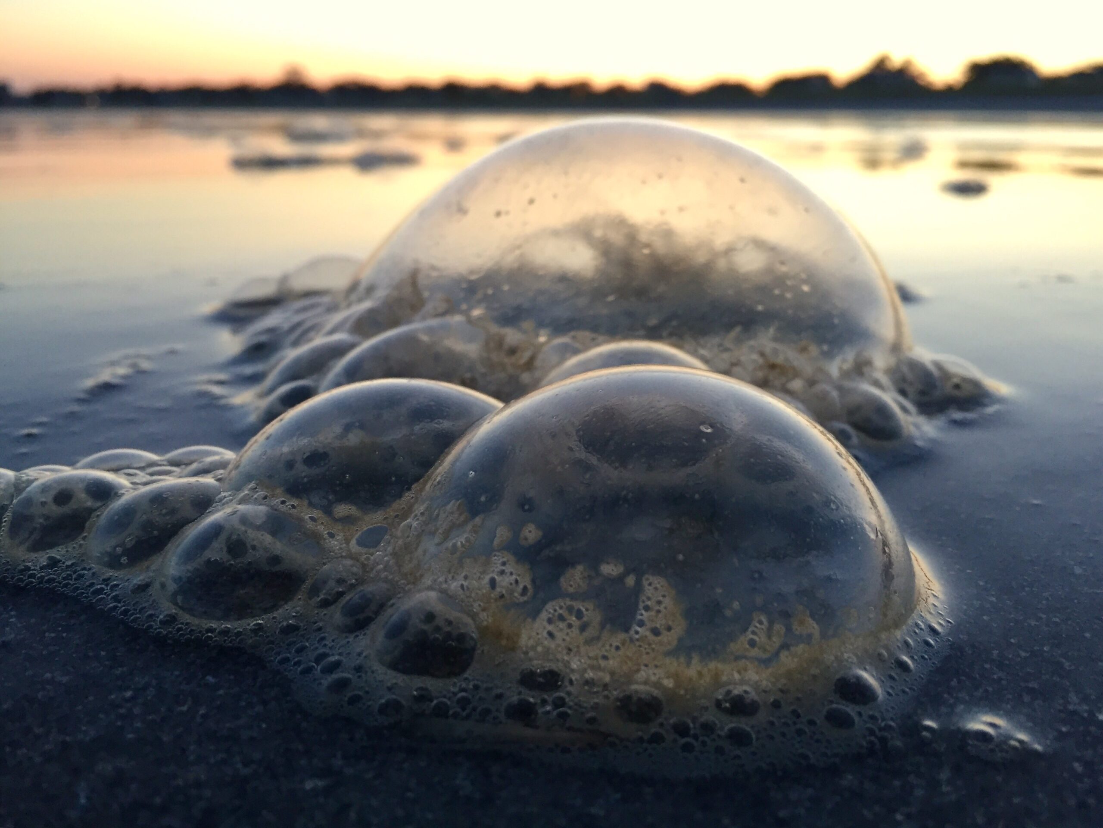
**Question:** Tell me how long the large bubble dome at (x=624, y=278) is, end to end. Use centimetres. Just the number.
**Answer:** 10.0

**Question:** Give the depth of the large bubble dome at (x=624, y=278) relative to the camera. Use centimetres. Just the number.
**Answer:** 15.2

